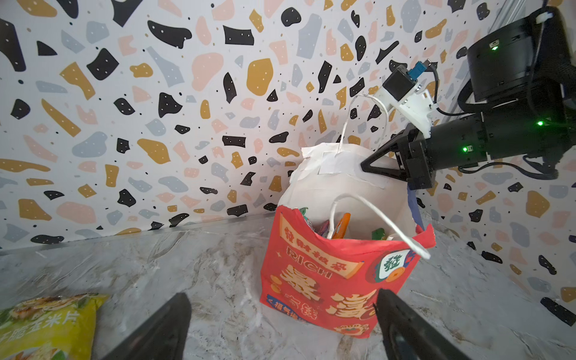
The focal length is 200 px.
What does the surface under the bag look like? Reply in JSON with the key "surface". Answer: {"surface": "grey marble-patterned tabletop"}
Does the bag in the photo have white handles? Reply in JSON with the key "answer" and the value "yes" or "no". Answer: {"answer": "yes"}
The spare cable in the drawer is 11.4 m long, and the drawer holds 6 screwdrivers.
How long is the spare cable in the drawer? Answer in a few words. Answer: 11.4 m
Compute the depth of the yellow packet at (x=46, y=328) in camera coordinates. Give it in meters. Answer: About 0.272 metres
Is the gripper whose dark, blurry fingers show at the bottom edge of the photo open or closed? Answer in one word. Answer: Open
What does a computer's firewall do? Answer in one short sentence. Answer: It filters network traffic to block unwanted connections.
